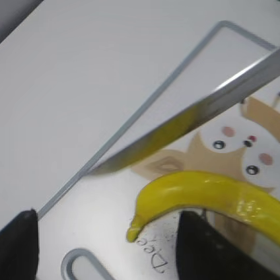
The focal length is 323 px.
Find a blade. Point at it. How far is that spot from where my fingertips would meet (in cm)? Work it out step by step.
Where the fingertips would meet: pixel (106, 236), depth ≈ 12.0 cm
Blade: pixel (205, 106), depth ≈ 35.2 cm
Ahead = object depth - fingertip depth = 35.2 - 12.0 = 23.2 cm
Right of the fingertips ≈ 11.0 cm
Down from the fingertips ≈ -7.8 cm
Distance = √(ahead² + right² + down²) = √(23.2² + 11.0² + (-7.8)²) = 26.8 cm
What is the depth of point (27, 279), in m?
0.11
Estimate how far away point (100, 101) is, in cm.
39.0
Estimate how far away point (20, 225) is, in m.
0.10
